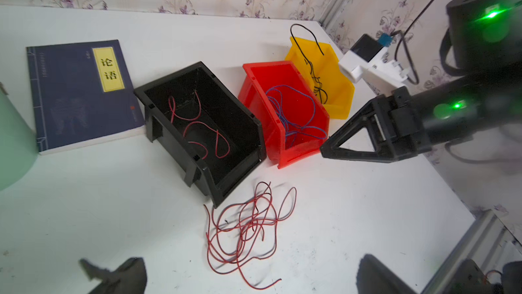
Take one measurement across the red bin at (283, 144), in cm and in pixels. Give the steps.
True size ≈ 18.5 cm
Edge pixels: (261, 62), (308, 156)
Size in the image = √((308 − 261)² + (156 − 62)²) = 105 px
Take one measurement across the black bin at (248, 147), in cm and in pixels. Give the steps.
True size ≈ 18.5 cm
Edge pixels: (153, 81), (246, 176)
Size in the image = √((246 − 153)² + (176 − 81)²) = 133 px
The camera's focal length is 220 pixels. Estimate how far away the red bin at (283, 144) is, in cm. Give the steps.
Depth = focal length × true size ÷ size in the image = 220 × 18.5 ÷ 105 = 38.8 cm
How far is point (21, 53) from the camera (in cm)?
34.5
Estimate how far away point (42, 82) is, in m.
0.327
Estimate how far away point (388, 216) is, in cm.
44.7
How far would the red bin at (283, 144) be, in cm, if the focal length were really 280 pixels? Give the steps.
Depth = focal length × true size ÷ size in the image = 280 × 18.5 ÷ 105 = 49.3 cm
